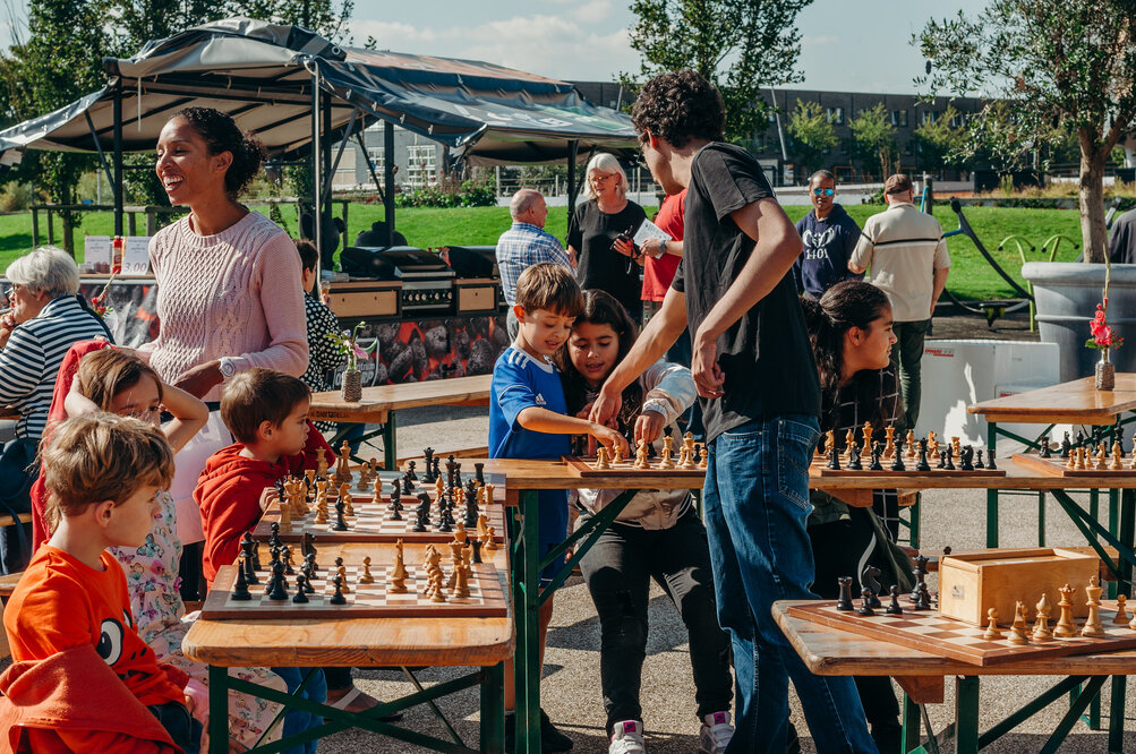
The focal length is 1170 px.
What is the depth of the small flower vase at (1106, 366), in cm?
624.6
